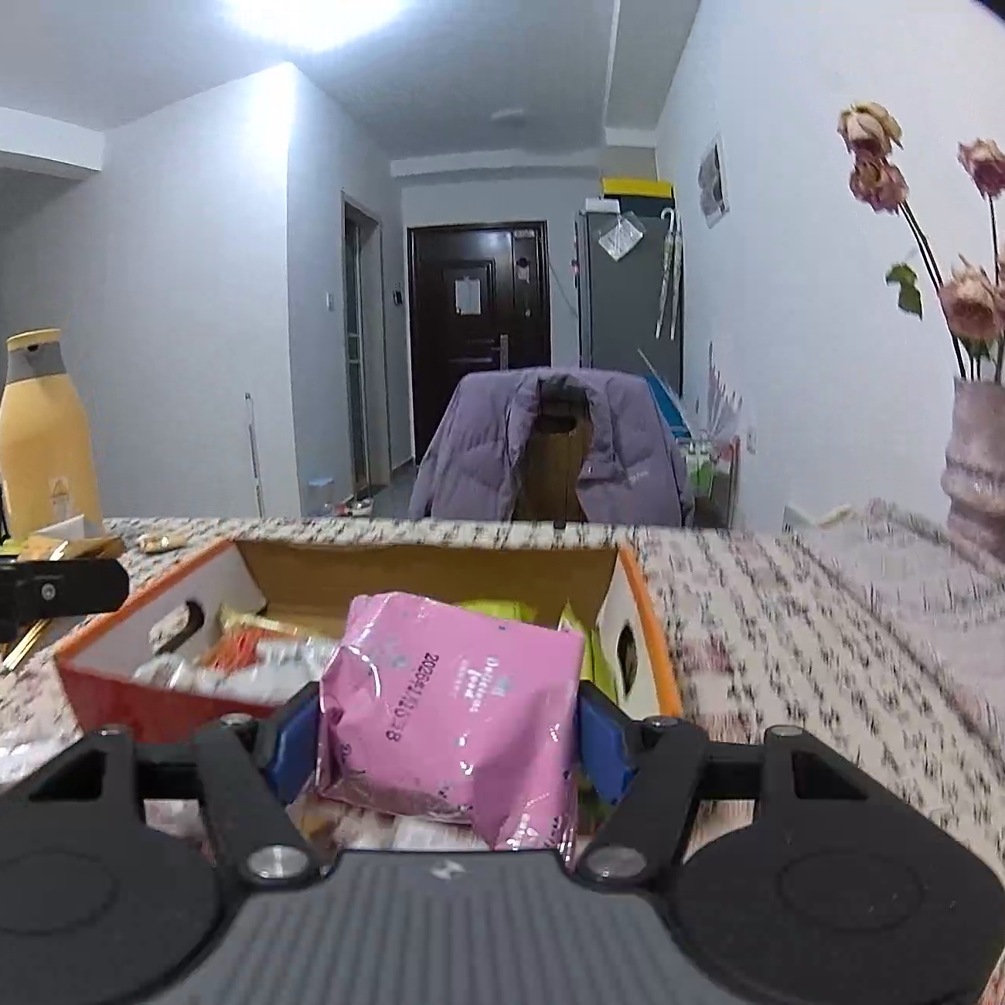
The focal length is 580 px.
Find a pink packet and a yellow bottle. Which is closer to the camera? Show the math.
Pink packet: at (446, 710), depth ≈ 12.8 cm
Yellow bottle: at (42, 420), depth ≈ 57.6 cm
Compare the depths: 12.8 < 57.6
Answer: pink packet
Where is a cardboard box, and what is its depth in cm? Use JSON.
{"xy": [300, 584], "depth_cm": 47.8}
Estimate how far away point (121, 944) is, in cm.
3.8
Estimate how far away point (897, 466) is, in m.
0.823
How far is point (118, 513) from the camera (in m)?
3.129
